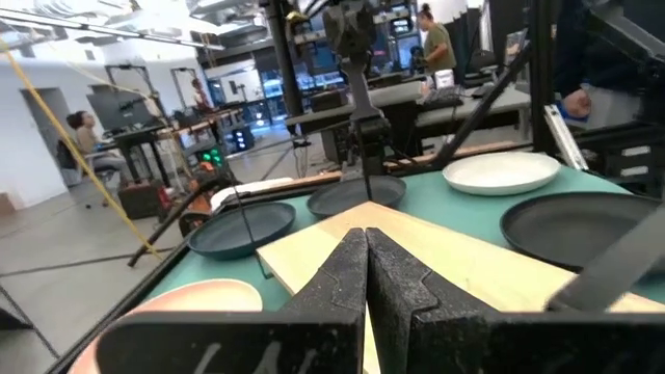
Is the surface at (211, 67) at a shallower depth than the surface at (285, 48)?
Answer:
no
Which object, the surface at (459, 190) or the surface at (500, 244), has more distance to the camera?
Answer:
surface at (459, 190)
What's the length of the vector from the surface at (127, 308) to the surface at (178, 38) in cm? Leave out the unit.
Answer:
566.0
Looking at this photo, what's the depth of the surface at (390, 32) in cm? Leave out the unit.
Answer:
54.0
Looking at this photo, would you say the surface at (178, 38) is nearer to the camera than the surface at (127, 308)?
Answer:
no
How far off is the surface at (211, 67) from the surface at (500, 244) in cm? Leave out the unit.
Answer:
545.4
